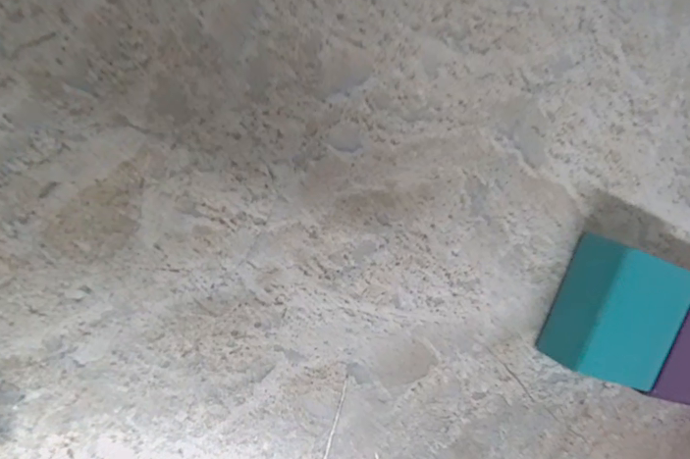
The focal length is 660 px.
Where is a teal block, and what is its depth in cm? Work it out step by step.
Position in the image: (625, 295)
Opposite edges: (560, 290), (675, 338)
Size in pixels = √((675 − 560)² + (338 − 290)²) = 125 px
Physical size ≈ 3.1 cm
Depth = focal length × physical size ÷ size in pixels = 660 × 3.1 ÷ 125 = 16.4 cm
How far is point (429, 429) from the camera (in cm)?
16.1
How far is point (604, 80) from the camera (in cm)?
14.7
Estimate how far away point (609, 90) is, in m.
0.148
